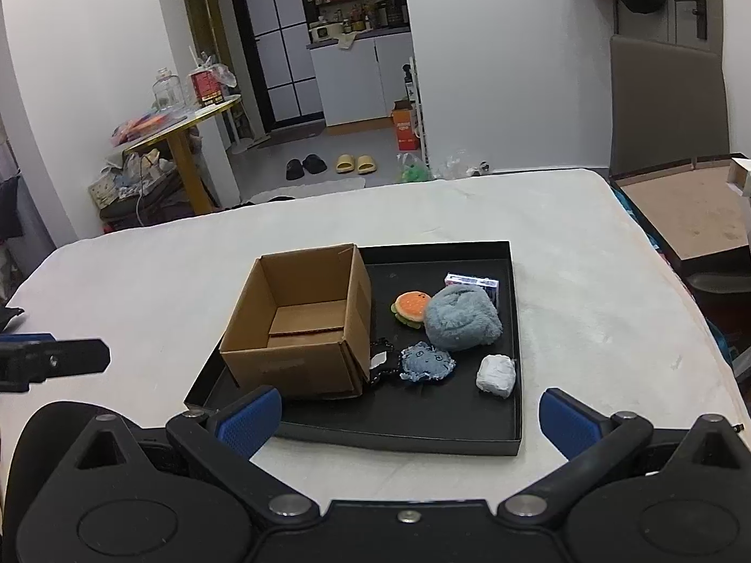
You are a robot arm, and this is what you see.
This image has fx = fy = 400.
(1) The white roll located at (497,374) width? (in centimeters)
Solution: 4cm
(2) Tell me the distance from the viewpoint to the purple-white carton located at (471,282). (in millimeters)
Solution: 520mm
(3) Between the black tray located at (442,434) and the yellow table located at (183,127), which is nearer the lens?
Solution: the black tray
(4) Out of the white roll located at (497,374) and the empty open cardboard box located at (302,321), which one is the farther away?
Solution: the empty open cardboard box
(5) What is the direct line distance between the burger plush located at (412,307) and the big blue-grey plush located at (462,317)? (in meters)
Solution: 0.10m
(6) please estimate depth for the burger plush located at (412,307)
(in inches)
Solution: 21in
